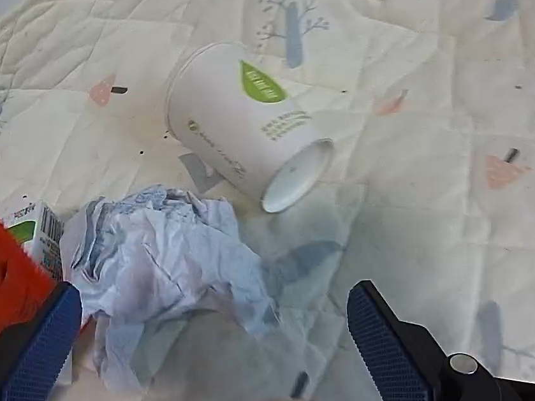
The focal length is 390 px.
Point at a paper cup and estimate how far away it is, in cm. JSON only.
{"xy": [228, 109], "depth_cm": 19.8}
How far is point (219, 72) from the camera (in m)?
0.206
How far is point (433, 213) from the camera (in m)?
0.185
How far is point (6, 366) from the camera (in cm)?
7.1
